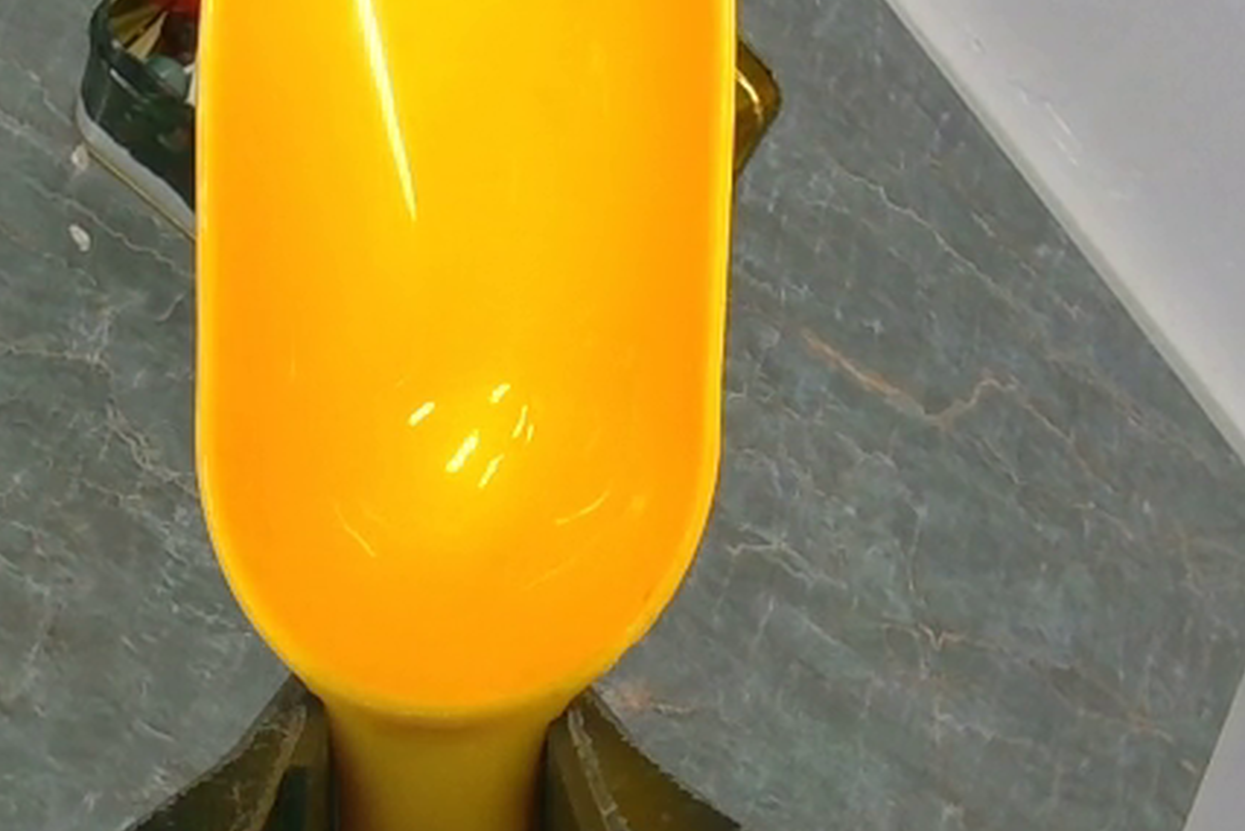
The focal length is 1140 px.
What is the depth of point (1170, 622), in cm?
52.8
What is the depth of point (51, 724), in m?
0.311
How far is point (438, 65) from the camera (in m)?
0.119
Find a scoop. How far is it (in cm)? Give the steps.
Location: (467, 51)
Edges: (211, 530), (698, 530)
Span in pixels = 698 - 211 = 487 px
Real span ≈ 5.3 cm
Depth = focal length × real span / span in pixels = 1140 × 5.3 / 487 = 12.4 cm
